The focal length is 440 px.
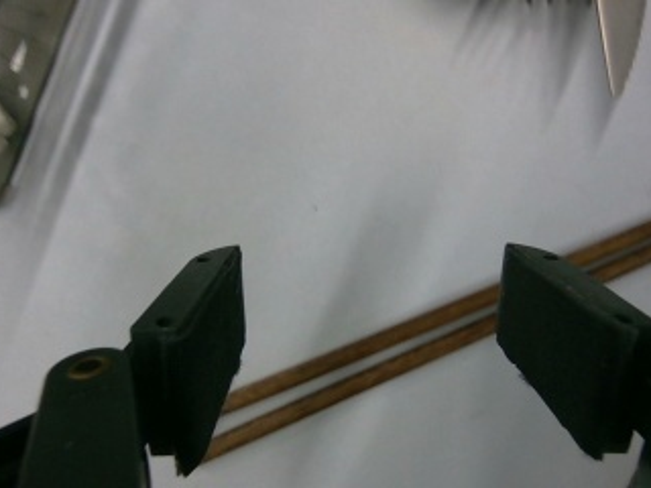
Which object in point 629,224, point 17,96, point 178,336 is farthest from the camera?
point 17,96

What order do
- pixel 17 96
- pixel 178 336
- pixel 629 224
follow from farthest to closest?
pixel 17 96
pixel 629 224
pixel 178 336

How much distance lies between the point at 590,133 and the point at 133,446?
157mm

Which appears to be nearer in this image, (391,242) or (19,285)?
(391,242)

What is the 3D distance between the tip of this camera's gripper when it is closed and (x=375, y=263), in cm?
4.4

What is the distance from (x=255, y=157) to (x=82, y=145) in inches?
2.76

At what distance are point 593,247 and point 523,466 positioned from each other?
0.079m

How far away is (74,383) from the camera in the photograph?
0.206 feet

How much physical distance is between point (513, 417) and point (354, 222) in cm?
8.7

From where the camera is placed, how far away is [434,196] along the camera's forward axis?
0.153 metres

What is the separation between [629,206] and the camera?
143 millimetres

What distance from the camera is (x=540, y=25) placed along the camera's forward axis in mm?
146

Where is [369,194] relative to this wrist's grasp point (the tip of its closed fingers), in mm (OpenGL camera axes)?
(3, 25, -43)

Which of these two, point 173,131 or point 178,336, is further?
point 173,131

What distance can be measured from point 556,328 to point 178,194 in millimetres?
136

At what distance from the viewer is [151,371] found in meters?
0.069

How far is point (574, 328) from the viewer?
0.247 feet

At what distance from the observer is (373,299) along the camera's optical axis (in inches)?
6.18

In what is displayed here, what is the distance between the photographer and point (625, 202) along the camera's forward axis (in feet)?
0.469

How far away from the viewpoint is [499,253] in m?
0.150

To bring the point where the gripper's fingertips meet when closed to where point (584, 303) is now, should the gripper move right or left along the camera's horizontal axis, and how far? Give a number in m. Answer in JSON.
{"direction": "right", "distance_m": 0.031}

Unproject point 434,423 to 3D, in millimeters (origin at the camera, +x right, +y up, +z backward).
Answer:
(39, -64, -154)

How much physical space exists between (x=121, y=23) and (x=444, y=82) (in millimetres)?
124

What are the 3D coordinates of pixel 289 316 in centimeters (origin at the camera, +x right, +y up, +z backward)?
(-1.3, -2.6, -16.2)

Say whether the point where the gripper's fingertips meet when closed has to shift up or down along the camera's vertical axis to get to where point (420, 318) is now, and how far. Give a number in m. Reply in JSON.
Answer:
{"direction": "down", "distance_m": 0.019}

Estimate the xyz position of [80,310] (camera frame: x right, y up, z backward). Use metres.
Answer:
(-0.096, -0.026, -0.175)

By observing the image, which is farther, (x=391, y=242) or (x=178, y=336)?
(x=391, y=242)
